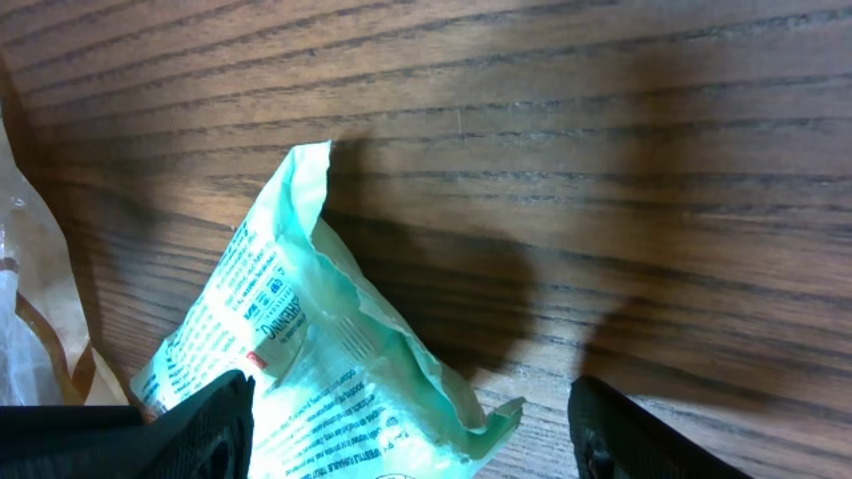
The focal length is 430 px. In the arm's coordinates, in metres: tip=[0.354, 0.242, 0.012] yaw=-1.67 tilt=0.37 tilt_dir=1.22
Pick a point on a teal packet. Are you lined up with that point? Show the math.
Teal packet: pixel (368, 413)
Going straight down, the gripper lands at: (421, 395)
Error right in the picture ≈ -0.009 m
Error up in the picture ≈ -0.002 m
Picture right, in the arm's axes = (cos(yaw), sin(yaw)) = (cos(-1.67), sin(-1.67)) = (-0.099, -0.995)
Picture up, in the arm's axes = (-sin(yaw), cos(yaw)) = (0.995, -0.099)
Move = error right × picture right + error up × picture up = -0.009 × (-0.099, -0.995) + (-0.002) × (0.995, -0.099) = (-0.001, 0.009) m
Goal = tip + move = (0.354, 0.242) + (-0.001, 0.009) = (0.353, 0.251) m
Length of the move = √((-0.001)² + 0.009²) = 0.009 m
Lined up (within 0.02 m)? 0.009 < 0.02, so yes
